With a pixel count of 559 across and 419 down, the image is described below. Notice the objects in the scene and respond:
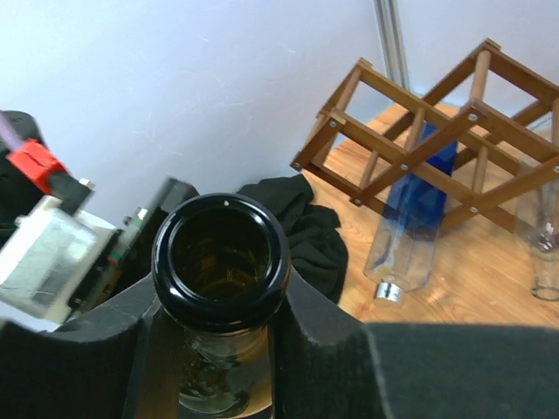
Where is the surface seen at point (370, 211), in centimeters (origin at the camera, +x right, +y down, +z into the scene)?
(15.5, 0.4, 66.4)

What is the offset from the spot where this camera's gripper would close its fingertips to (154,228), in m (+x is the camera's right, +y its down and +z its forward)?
(-0.052, -0.008, 0.063)

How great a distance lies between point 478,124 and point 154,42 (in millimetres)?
471

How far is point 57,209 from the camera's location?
0.496 feet

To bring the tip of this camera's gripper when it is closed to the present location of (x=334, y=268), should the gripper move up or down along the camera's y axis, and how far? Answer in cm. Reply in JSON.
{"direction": "down", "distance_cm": 6.6}

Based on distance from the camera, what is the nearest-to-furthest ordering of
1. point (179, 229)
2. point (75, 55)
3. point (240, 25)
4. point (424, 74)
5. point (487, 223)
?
1. point (179, 229)
2. point (75, 55)
3. point (487, 223)
4. point (240, 25)
5. point (424, 74)

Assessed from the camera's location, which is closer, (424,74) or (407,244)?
(407,244)

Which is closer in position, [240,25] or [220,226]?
[220,226]

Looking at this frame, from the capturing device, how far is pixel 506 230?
1.829 ft

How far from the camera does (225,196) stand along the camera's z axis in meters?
0.092

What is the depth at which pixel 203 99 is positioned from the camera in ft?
2.172

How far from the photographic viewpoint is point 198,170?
2.378ft

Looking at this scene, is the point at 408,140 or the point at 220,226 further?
the point at 408,140

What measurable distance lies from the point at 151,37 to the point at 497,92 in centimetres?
61.3

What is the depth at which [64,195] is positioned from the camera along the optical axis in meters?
0.155

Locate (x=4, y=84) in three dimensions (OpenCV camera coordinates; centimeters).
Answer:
(-39.0, -17.8, 49.3)

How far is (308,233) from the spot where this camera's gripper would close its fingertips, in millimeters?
485

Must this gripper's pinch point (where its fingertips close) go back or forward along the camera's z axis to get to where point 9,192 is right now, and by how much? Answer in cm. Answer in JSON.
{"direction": "forward", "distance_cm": 5.3}

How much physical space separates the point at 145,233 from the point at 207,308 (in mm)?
140

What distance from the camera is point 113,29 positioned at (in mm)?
536

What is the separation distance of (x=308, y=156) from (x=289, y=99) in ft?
0.881

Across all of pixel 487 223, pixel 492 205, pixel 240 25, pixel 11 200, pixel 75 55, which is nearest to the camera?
pixel 11 200

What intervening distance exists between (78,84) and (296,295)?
586mm

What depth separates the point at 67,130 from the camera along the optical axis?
565 millimetres

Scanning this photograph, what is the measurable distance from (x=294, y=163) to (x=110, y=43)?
333mm

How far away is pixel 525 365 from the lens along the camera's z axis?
0.034 metres

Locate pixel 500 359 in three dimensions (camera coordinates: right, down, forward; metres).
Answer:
(0.019, 0.013, 0.034)
